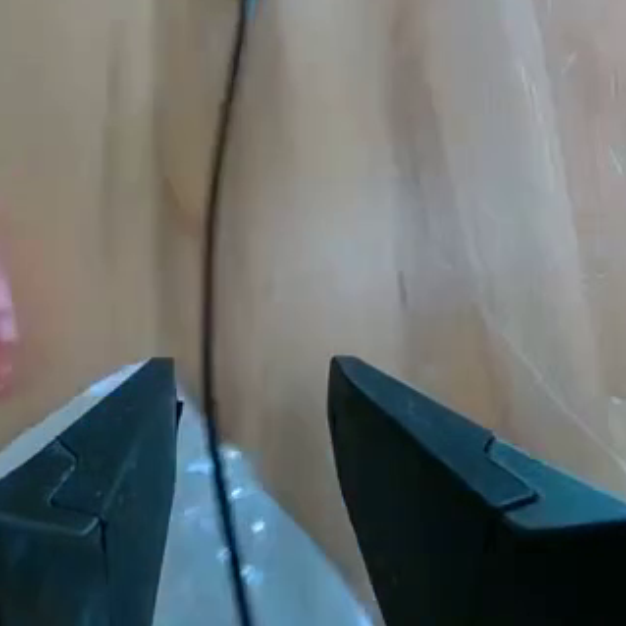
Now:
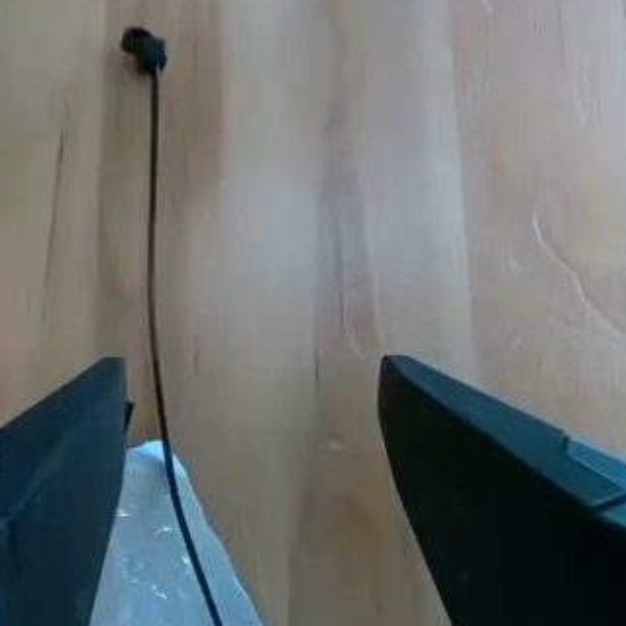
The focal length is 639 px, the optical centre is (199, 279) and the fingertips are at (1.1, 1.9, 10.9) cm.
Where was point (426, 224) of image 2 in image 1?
[514, 142]
